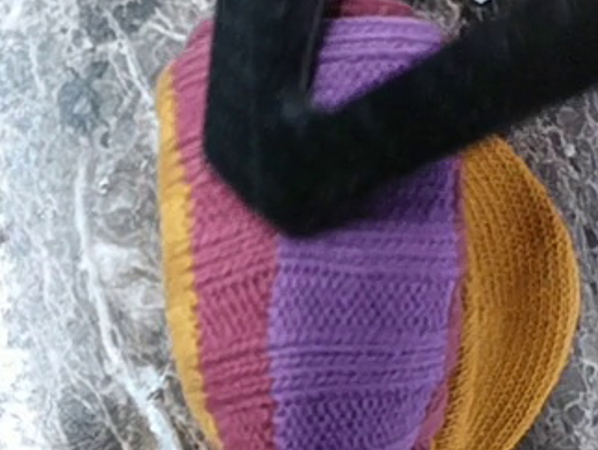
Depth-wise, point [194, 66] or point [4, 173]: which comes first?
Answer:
point [194, 66]
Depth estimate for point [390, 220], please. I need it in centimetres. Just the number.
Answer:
7.0
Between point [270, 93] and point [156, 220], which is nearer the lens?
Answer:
point [270, 93]
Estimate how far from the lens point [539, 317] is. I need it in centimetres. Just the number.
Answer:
8.8
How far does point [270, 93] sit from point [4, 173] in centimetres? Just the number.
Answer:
6.0
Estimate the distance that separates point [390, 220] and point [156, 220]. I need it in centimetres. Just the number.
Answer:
4.8
